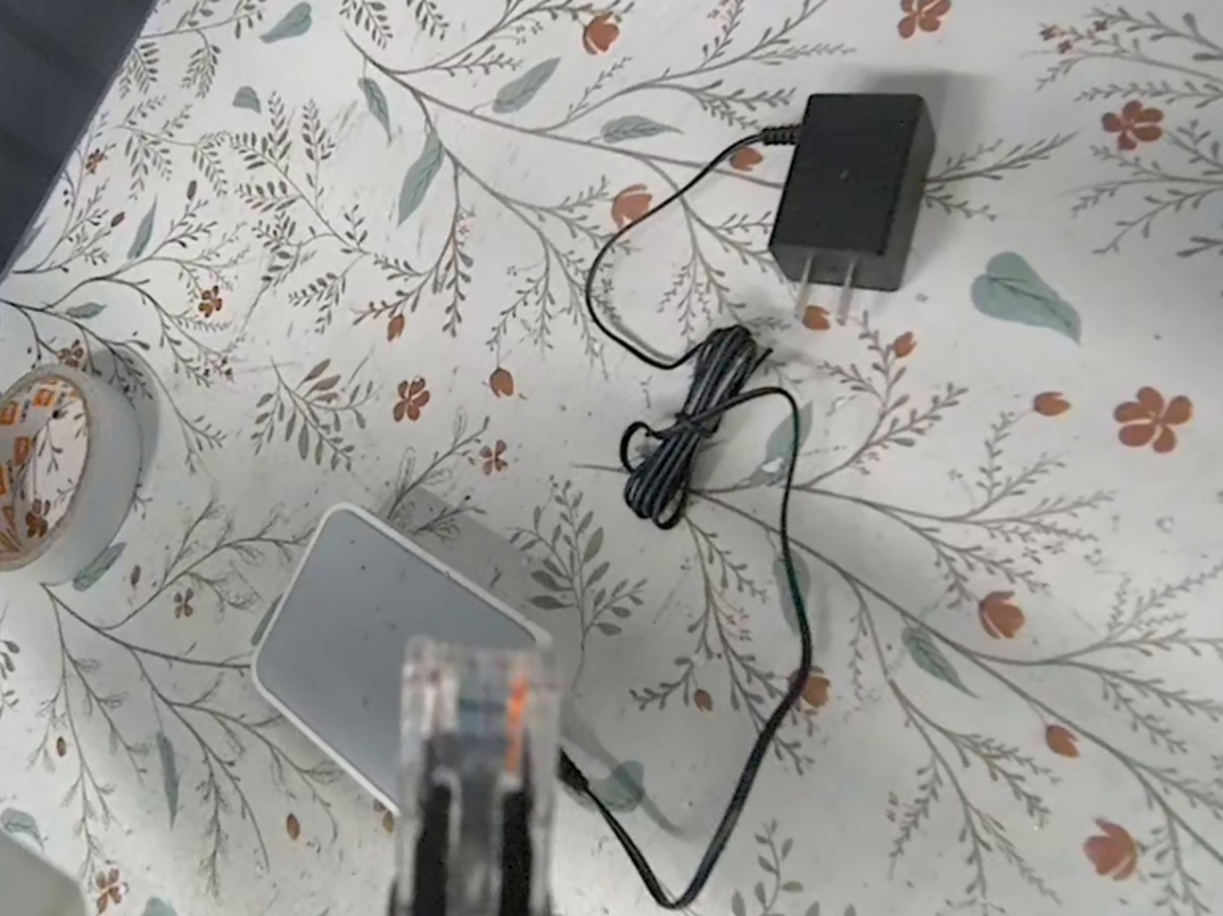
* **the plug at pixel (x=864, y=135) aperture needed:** 38 millimetres
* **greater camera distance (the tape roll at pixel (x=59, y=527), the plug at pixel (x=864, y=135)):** the tape roll
